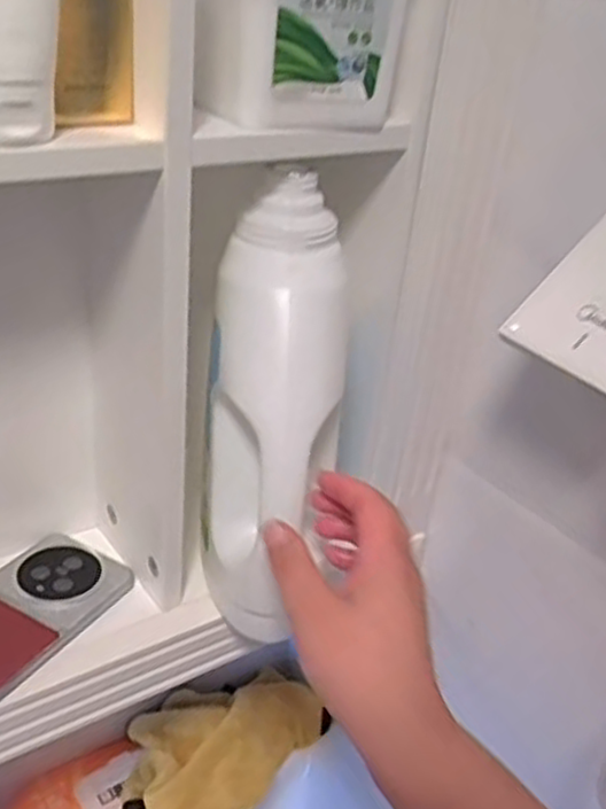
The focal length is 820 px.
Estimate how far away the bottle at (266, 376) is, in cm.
49.9
